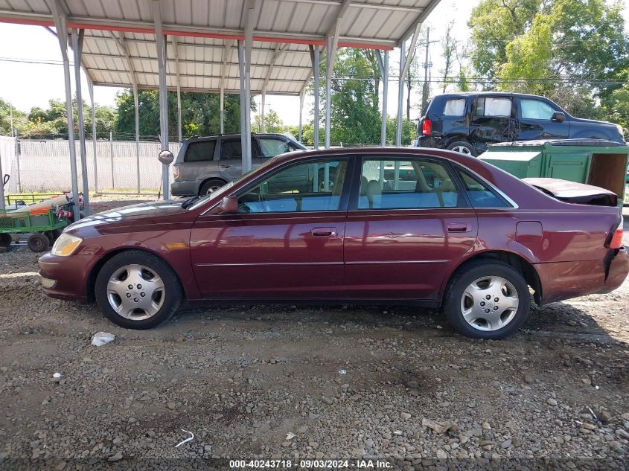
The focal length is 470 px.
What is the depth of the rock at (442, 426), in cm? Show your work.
Opposite edges: (421, 425), (458, 429)
Physical span ≈ 22.3 cm
Apparent span = √((458 - 421)² + (429 - 425)²) = 37 px
Depth = focal length × physical span / apparent span = 470 × 22.3 / 37 = 283.3 cm
